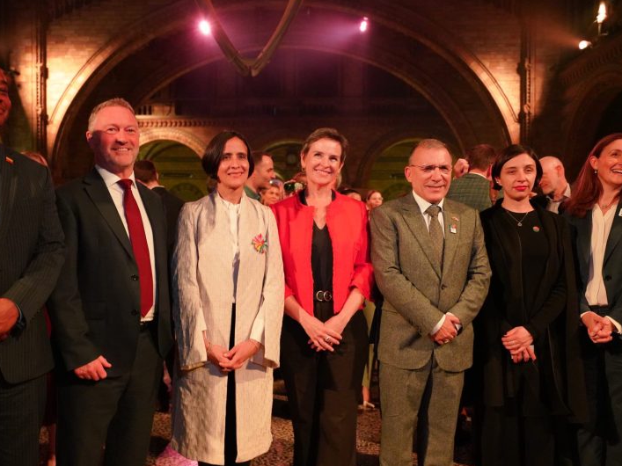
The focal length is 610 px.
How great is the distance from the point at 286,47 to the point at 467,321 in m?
16.0

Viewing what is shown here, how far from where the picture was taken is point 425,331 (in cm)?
263

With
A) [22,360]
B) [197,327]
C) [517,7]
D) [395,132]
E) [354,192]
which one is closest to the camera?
[22,360]

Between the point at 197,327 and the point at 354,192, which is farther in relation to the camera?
the point at 354,192

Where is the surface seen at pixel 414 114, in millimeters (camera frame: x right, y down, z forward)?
(3156, -3601, 18715)

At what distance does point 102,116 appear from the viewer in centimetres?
247

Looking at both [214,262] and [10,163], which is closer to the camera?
[10,163]

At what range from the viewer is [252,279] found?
2.59 meters

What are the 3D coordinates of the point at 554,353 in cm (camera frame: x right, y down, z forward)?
(111, 55, 281)

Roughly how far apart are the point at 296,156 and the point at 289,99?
180 centimetres

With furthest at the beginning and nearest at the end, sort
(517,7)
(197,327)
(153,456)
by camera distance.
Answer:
(517,7) → (153,456) → (197,327)

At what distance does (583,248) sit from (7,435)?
2580mm

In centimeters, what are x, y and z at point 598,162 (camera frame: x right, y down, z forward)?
(140, -34, 300)

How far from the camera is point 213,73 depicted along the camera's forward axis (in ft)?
62.7

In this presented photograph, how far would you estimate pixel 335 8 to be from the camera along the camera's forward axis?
1356 cm

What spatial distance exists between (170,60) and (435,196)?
49.8ft

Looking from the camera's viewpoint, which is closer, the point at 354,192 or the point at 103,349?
the point at 103,349

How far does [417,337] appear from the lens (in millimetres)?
2698

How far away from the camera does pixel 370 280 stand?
2800 mm

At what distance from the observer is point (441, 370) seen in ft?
8.83

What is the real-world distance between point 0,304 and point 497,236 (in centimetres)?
208

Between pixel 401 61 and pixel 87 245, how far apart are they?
14785mm

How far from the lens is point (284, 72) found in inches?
746
